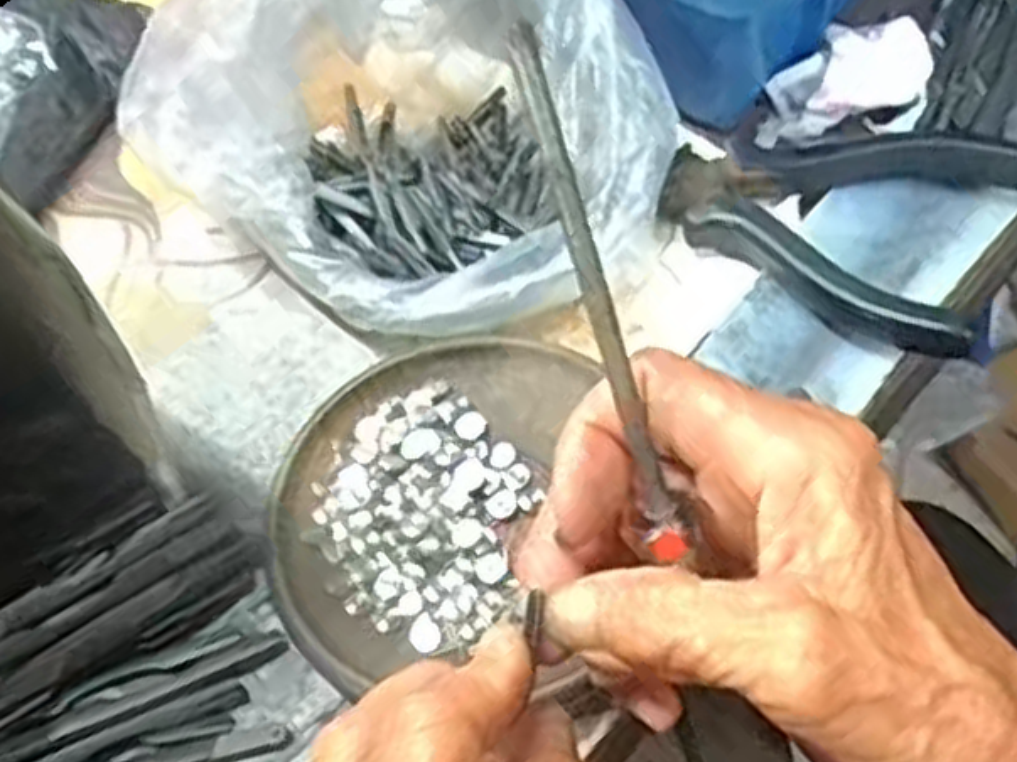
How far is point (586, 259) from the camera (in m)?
0.221
